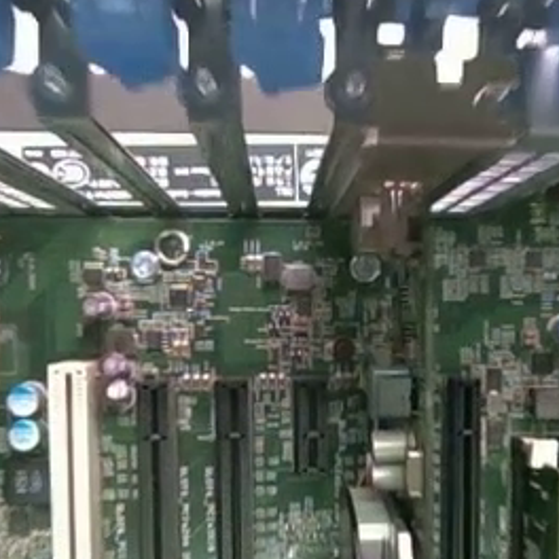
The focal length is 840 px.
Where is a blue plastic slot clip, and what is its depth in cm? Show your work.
Location: (128, 24)
Opposite edges: (77, 29), (176, 29)
Span in pixels = 176 − 77 = 99 px
Actual span ≈ 1.2 cm
Depth = focal length × actual span / span in pixels = 840 × 1.2 / 99 = 10.2 cm
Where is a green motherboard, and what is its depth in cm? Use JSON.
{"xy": [255, 291], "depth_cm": 22.5}
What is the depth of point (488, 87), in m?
0.118
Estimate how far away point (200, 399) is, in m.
0.225
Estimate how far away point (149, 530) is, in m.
0.225
